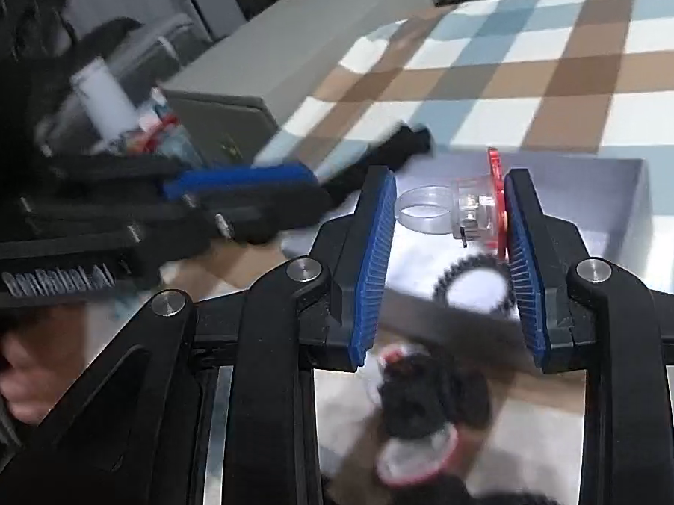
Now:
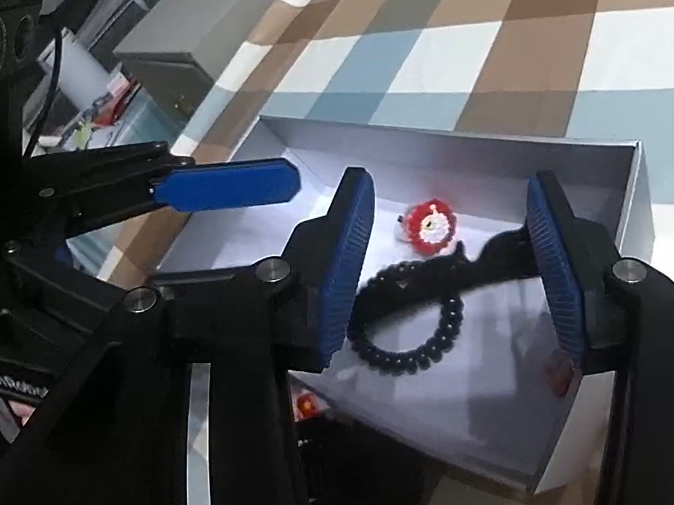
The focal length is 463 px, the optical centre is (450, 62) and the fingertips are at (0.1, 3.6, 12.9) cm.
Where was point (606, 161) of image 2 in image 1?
[619, 173]
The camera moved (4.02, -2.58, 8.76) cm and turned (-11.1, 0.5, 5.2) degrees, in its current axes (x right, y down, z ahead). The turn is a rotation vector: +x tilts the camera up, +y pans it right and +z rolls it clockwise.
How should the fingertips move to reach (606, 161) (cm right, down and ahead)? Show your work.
Same point in image 1: (619, 173)
Lens distortion: noticeable, but triangulation still works here
Without the rotation = (619, 173) rotated by (11.1, -0.5, -5.2) degrees = (616, 66)
Disparity in y = 66 - 161 = -95 px
Pixels from centre = 66 - 62 = 4 px
Depth = (focal length * move down - pixels from centre * move ahead) / disparity = (463 * (-2.58) - 4 * 8.76) / (-95) = (-1194.54 - 35.04) / (-95) = -1229.58 / (-95) = 12.9 cm
Right of the camera ≈ 4.6 cm
Down from the camera ≈ 2.9 cm
Offset = (right, down, depth) - fingertips = (4.6, 2.9, 12.9) - (0.1, 3.6, 12.9) = (4.5, -0.7, 0.0) cm
Between the fingers? maybe
